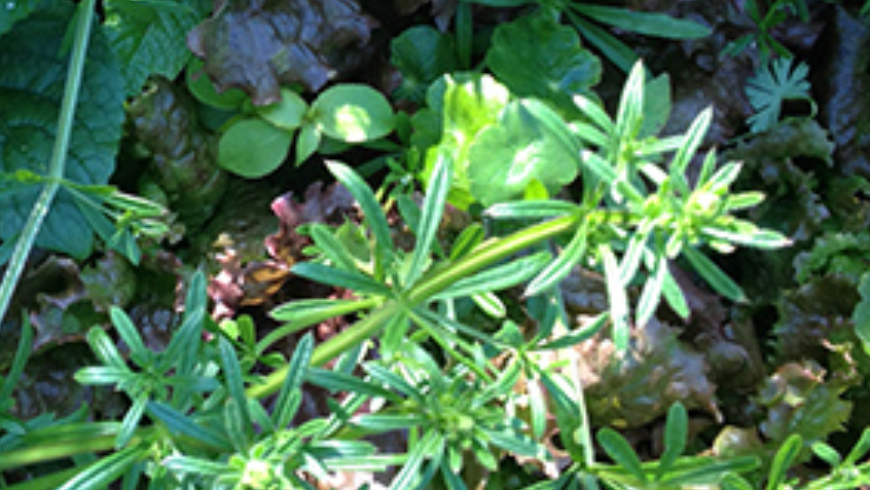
How much distance lies between point (x=529, y=75) and the leafy green plant at (x=303, y=127), point to point?
A) 66 millimetres
B) 44 millimetres
Answer: A
Where along the depth axis is the leafy green plant at (x=303, y=127), counting from the camera?
A) 848 millimetres
B) 1339 millimetres
C) 537 millimetres
Answer: C
In this photo, does point (x=211, y=214) lie less than 1000 millimetres from the point the shot was taken from?
A) No
B) Yes
Answer: B
For this image, is point (x=529, y=75) less than 1000 millimetres away from the camera?
A) Yes
B) No
Answer: A
Tell me the distance from the viewpoint to point (x=171, y=87).
A) 149 millimetres
B) 548 millimetres
C) 285 millimetres
Answer: B
